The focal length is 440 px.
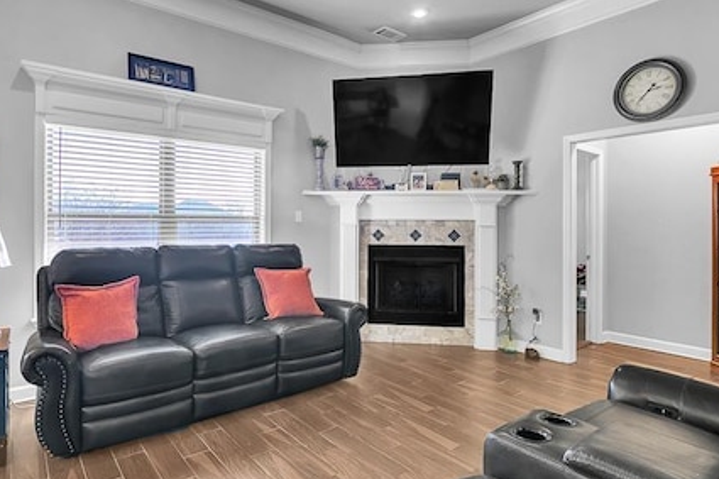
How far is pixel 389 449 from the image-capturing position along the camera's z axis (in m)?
2.54

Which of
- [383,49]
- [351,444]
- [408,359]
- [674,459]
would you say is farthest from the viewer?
[383,49]

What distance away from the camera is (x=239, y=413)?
9.59 ft

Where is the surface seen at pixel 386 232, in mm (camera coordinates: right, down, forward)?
(282, -81, 4879)

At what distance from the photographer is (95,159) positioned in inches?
131

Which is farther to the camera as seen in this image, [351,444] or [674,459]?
[351,444]

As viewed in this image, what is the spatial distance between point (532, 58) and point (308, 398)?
3807 millimetres

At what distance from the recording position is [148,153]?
3583 millimetres

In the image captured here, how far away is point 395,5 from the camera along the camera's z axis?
13.3 ft

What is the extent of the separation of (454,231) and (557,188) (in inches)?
42.5

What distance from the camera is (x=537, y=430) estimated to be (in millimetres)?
1542

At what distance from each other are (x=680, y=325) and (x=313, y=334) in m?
3.75

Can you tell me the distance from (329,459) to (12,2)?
3676 mm

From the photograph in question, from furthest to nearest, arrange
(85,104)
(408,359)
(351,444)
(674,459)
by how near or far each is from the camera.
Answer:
(408,359) > (85,104) > (351,444) > (674,459)

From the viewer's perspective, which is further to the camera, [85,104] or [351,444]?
[85,104]

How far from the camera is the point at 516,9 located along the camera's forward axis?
4182 millimetres

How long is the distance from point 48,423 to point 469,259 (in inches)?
151

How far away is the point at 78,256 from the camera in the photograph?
113 inches

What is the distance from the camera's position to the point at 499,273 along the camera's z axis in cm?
468

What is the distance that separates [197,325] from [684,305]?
459 cm

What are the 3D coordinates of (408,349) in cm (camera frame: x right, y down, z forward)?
(48, 111, 454)

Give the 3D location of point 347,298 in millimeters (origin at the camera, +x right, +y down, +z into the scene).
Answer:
(-144, 634, 4778)

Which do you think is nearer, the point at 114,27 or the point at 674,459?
the point at 674,459
